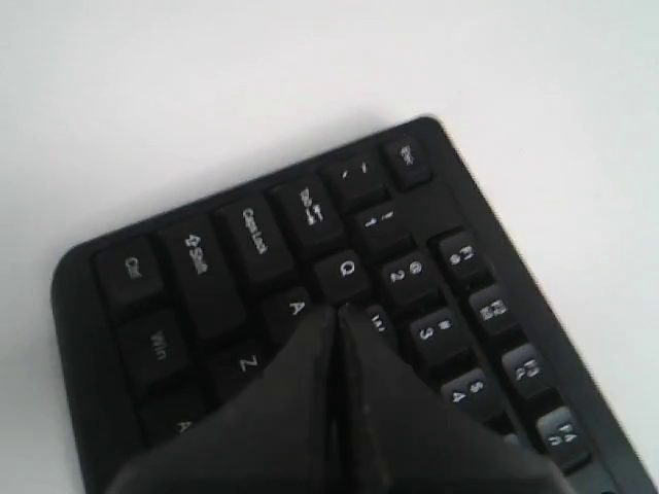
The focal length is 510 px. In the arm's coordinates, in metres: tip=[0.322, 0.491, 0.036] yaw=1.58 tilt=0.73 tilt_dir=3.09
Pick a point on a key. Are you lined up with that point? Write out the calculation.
Key: at (297, 307)
Where the gripper would land if lowered vertically: (322, 383)
Error right in the picture ~ -0.009 m
Error up in the picture ~ 0.021 m
Picture right, in the arm's axes = (cos(yaw), sin(yaw)) = (cos(1.58), sin(1.58)) = (-0.009, 1.000)
Picture up, in the arm's axes = (-sin(yaw), cos(yaw)) = (-1.000, -0.009)
Move = error right * picture right + error up * picture up = -0.009 * (-0.009, 1.000) + 0.021 * (-1.000, -0.009) = (-0.021, -0.009) m
New position = tip + move = (0.322, 0.491) + (-0.021, -0.009) = (0.301, 0.482) m
Distance to move = sqrt((-0.021)**2 + (-0.009)**2) = 0.023 m
Lined up (within 0.02 m)? 0.023 >= 0.02, so no
